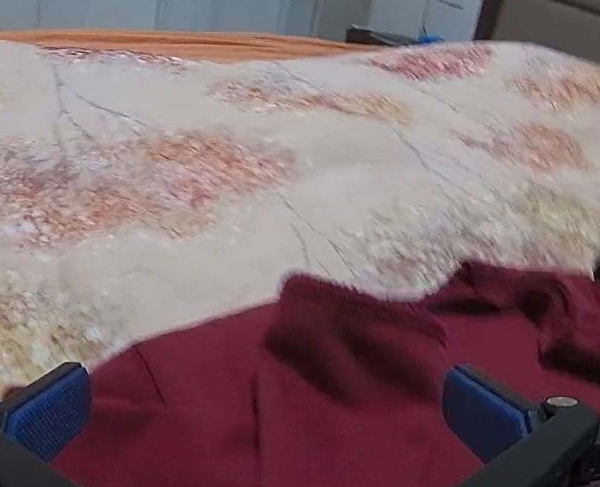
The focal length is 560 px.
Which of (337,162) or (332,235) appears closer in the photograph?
(332,235)

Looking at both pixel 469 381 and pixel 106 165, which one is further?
pixel 106 165

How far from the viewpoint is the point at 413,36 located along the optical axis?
8.794ft

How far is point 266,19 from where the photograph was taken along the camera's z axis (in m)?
2.744

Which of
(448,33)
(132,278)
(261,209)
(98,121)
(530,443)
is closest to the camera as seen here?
(530,443)

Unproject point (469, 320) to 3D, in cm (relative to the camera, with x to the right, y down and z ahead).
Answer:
(10.7, 4.9, 33.7)

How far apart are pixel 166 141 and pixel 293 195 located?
13.3cm

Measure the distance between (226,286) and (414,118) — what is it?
1.486ft

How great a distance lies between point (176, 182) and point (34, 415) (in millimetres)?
359

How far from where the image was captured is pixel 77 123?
0.481 metres

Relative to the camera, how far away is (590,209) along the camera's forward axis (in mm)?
555

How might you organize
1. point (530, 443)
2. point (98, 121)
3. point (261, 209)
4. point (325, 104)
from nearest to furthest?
point (530, 443) → point (261, 209) → point (98, 121) → point (325, 104)

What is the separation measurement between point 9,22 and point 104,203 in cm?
229.3

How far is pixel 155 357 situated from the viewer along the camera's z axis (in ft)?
0.800

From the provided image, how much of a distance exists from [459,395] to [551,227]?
42.3 centimetres

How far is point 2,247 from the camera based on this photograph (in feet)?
1.030

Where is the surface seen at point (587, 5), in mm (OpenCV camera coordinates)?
(1030, -831, 1640)

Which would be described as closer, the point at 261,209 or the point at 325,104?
the point at 261,209

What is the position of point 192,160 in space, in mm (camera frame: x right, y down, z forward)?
(-95, -73, 480)

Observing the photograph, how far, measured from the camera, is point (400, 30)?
276.0cm

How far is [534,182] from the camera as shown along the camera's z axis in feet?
1.882

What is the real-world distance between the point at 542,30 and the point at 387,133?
1.601 meters

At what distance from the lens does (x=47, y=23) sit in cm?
221.2
